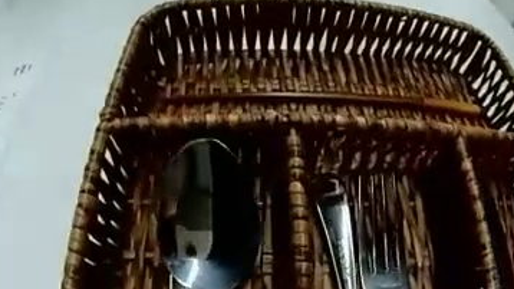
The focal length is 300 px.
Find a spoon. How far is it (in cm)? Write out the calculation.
Position in the image: (207, 210)
Opposite edges: (161, 250), (257, 250)
Size in pixels = 257 − 161 = 96 px
True size ≈ 4.2 cm
Depth = focal length × true size ÷ size in pixels = 300 × 4.2 ÷ 96 = 13.1 cm
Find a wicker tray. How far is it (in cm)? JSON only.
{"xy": [316, 86], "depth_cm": 18.1}
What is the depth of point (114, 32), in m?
0.248
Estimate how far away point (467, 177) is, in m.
0.098
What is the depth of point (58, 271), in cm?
15.4
